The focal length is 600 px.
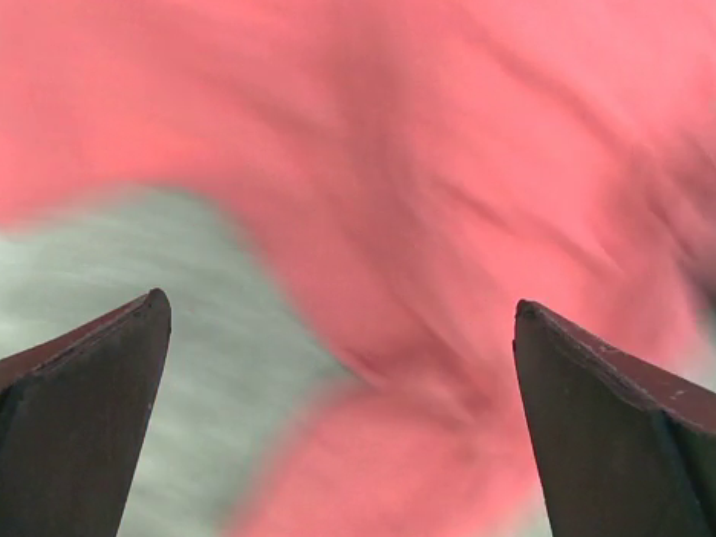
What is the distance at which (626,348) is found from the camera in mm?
437

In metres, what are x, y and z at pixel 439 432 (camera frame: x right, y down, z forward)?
(0.051, 0.102, 0.379)

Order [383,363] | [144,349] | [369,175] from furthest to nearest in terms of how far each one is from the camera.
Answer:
[383,363], [369,175], [144,349]

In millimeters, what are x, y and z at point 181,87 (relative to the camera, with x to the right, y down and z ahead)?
(-79, -81, 265)

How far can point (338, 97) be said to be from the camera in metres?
0.298

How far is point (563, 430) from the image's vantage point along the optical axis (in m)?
0.112

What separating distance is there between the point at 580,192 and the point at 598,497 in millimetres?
317

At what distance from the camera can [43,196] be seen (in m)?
0.252

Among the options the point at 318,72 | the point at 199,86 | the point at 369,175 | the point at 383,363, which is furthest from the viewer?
the point at 383,363

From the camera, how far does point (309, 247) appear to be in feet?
1.019

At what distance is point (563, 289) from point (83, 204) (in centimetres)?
29.3

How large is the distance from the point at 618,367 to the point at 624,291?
355 mm

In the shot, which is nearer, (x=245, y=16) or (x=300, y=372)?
(x=245, y=16)

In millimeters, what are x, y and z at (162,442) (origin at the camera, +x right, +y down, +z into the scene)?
(-97, 87, 302)

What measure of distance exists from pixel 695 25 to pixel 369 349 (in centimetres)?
31.0

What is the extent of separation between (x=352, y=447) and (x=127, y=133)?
21.1cm

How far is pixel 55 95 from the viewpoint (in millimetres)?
245

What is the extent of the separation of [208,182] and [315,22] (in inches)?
3.67

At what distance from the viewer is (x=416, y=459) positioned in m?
0.376

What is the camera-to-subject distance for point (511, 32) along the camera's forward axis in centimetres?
33.2

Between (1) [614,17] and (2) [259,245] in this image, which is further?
(1) [614,17]

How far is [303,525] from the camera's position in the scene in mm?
351

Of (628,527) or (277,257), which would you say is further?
(277,257)
